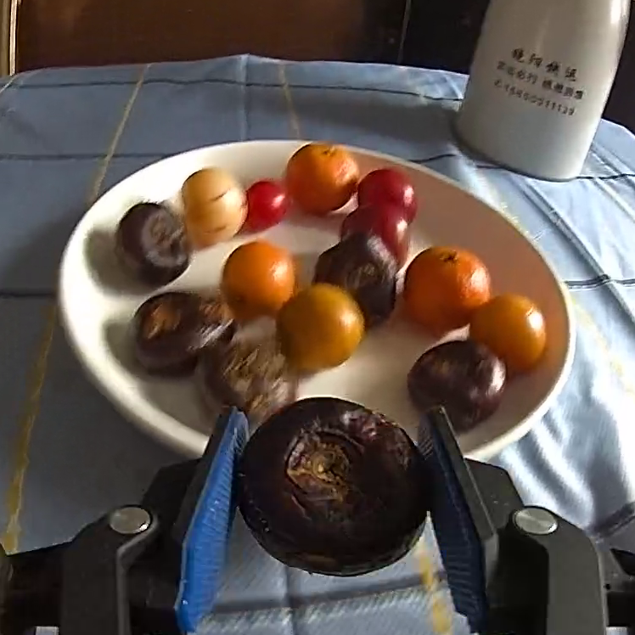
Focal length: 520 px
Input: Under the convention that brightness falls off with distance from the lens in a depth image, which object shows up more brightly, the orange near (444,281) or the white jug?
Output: The orange.
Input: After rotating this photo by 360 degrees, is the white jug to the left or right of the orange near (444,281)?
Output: Right.
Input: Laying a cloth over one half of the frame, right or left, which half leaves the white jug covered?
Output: Right.
